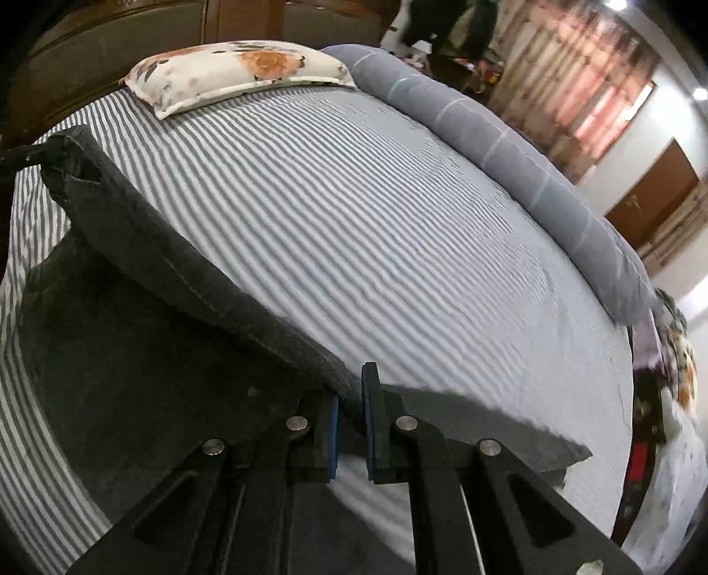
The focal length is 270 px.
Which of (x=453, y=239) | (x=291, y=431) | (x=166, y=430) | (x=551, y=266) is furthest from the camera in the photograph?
(x=551, y=266)

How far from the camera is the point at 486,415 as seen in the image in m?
0.289

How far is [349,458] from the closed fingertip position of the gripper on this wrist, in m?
0.145

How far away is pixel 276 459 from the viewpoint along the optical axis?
0.063 meters

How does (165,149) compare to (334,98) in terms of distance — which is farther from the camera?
(334,98)

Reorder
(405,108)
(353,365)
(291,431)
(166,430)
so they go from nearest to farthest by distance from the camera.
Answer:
(291,431)
(166,430)
(353,365)
(405,108)

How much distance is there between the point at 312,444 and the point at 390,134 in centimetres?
67.8

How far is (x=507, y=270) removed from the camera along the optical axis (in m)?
0.453

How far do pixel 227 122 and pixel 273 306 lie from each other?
16.16 inches

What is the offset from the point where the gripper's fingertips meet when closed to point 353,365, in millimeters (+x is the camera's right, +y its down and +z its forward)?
(1, 29, 140)

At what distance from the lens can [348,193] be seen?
0.395m

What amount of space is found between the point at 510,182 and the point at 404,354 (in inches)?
27.12

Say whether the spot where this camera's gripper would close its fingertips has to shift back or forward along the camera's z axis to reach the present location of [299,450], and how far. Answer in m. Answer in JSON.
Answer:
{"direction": "back", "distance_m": 0.058}

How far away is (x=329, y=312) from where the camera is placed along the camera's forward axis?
28.9 cm

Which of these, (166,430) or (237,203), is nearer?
(166,430)

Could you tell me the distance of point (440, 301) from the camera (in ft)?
1.150

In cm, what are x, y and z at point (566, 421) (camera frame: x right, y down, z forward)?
(38.2, 21.6, 33.3)

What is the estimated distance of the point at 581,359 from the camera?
0.431 meters

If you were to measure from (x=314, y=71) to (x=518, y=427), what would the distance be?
2.989ft

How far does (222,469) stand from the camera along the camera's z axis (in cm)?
5.8

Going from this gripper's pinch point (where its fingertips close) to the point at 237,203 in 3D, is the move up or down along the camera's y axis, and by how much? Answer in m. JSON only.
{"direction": "up", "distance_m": 0.163}

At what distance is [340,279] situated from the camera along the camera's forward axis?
1.028ft

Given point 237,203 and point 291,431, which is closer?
point 291,431

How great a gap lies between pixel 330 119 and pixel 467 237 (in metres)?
0.400

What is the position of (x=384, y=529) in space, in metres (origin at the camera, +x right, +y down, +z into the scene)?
(0.032, 0.224, 0.193)

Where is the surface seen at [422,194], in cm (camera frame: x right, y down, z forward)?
(13.2, -19.8, 46.9)

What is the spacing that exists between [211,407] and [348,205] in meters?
0.316
